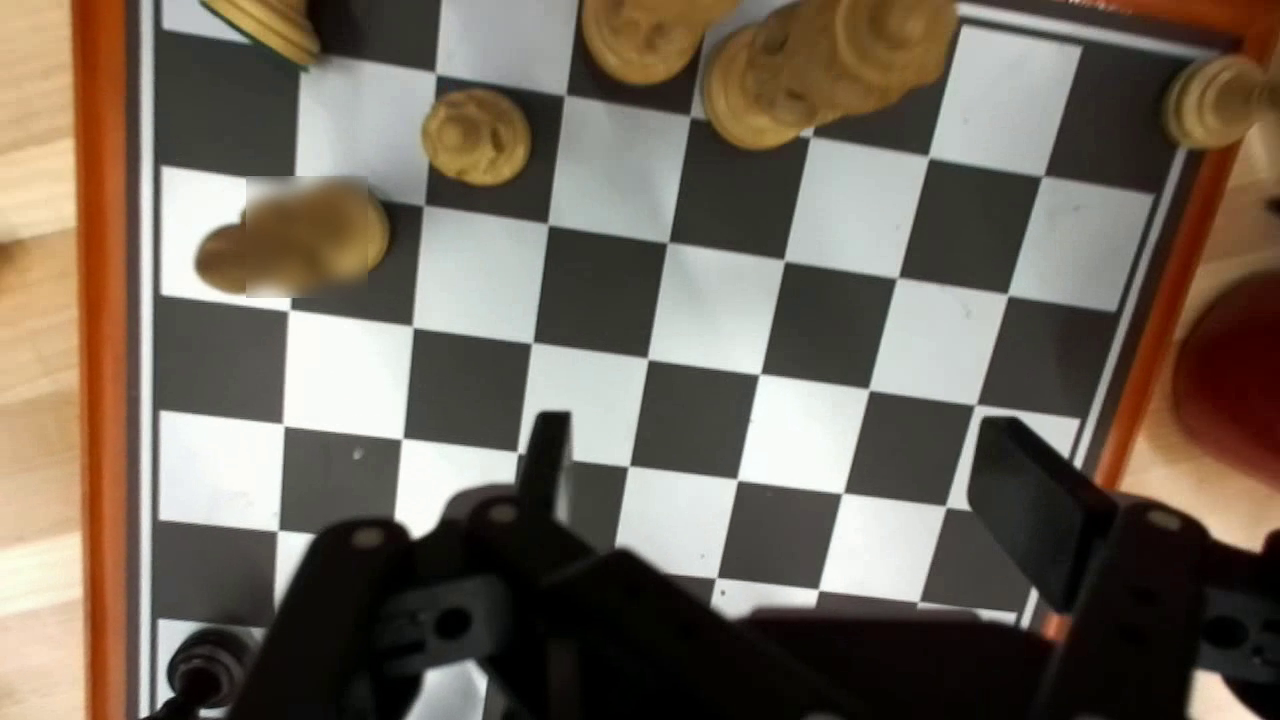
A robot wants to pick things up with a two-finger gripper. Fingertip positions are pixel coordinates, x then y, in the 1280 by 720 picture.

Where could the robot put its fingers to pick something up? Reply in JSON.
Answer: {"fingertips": [[181, 276], [392, 215]]}

